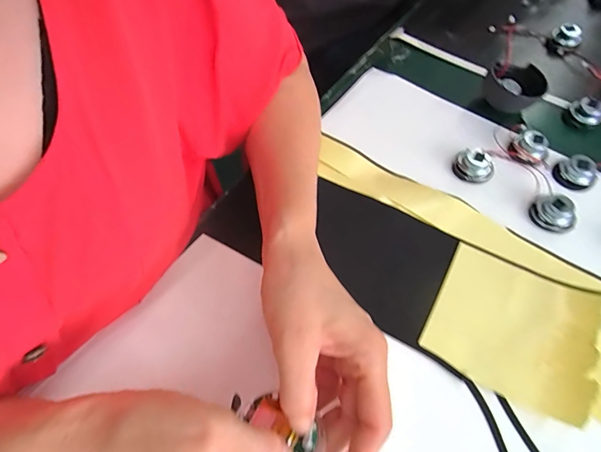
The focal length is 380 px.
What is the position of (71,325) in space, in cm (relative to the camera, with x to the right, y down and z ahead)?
(-14.9, 6.4, 24.3)

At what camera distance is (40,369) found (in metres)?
0.259

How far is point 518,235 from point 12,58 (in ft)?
1.224

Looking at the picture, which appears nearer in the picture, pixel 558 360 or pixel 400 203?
pixel 558 360

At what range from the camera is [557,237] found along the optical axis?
0.331 meters

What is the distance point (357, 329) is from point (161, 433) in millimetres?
116

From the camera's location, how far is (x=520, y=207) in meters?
0.348

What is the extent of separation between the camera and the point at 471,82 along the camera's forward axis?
17.12 inches

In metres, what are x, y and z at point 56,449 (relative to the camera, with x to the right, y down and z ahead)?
(-0.126, 0.116, 0.195)

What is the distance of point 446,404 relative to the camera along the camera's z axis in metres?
0.288

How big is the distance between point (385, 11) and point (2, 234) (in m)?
0.674

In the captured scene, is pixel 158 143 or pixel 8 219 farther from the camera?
pixel 158 143

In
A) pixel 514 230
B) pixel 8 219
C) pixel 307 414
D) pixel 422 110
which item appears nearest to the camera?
pixel 8 219

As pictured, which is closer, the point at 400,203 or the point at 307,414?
the point at 307,414

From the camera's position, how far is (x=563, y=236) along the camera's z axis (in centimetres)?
33.2

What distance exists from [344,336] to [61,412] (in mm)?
160

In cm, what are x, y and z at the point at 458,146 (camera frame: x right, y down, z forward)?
(16.0, -8.1, 38.1)

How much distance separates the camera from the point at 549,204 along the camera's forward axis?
33.5 centimetres

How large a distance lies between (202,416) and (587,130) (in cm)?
45.4

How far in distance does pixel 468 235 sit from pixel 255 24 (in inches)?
9.74

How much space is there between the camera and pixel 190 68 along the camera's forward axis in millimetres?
246

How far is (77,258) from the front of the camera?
0.213 meters

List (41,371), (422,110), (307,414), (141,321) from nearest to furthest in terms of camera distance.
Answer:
(307,414) < (41,371) < (141,321) < (422,110)
